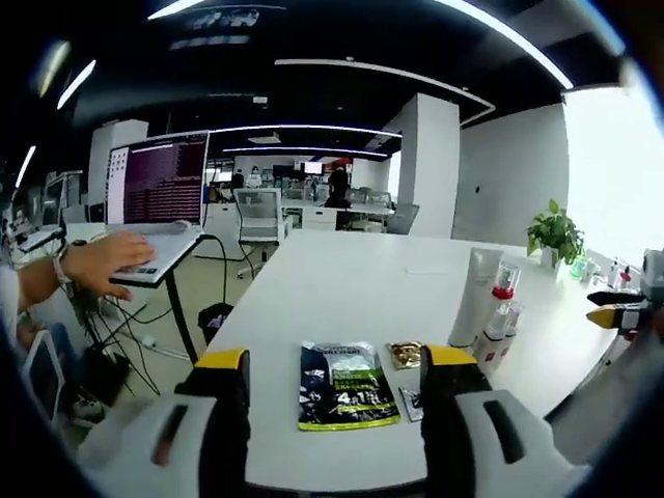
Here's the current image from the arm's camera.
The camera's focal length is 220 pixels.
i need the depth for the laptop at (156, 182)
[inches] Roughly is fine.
15 in
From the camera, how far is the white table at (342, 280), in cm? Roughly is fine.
59 cm
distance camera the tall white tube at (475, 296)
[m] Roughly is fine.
0.25 m
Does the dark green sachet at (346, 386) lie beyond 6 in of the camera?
yes
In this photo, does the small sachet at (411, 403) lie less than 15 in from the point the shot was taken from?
yes
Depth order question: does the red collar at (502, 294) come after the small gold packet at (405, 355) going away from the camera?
no
